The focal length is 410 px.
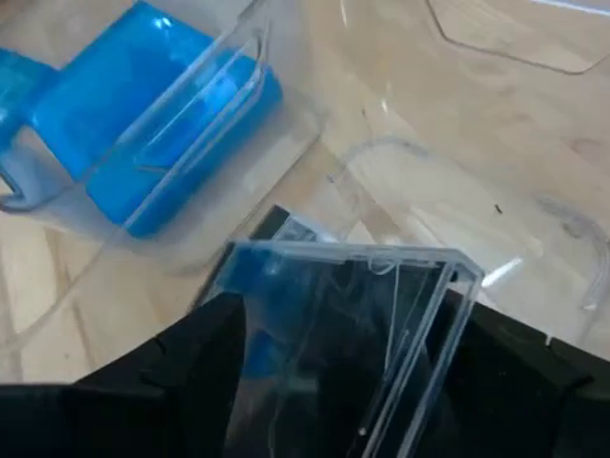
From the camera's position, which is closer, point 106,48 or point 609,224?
point 609,224

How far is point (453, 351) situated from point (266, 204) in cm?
17.9

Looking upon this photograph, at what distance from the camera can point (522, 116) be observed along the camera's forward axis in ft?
0.751

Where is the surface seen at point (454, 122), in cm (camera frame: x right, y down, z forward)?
(8.7, -6.2, 24.0)

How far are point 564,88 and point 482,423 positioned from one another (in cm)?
21.8

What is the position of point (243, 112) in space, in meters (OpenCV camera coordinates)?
(-0.040, -0.075, 0.266)

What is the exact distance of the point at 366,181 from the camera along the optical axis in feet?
0.787

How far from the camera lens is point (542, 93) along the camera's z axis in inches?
9.11

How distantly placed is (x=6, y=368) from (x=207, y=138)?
0.649ft

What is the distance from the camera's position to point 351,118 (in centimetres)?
26.3

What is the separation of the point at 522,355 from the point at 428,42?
0.253m

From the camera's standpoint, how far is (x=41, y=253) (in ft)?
0.965

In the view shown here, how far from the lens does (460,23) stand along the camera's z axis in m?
0.270

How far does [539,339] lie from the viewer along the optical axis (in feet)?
0.246

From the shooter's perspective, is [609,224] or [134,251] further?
[134,251]

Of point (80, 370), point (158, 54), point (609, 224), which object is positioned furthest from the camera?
point (158, 54)

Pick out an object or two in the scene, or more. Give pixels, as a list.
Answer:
- clear-fronted dark jewel case (352,323)

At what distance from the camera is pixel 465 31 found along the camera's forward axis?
0.266 meters
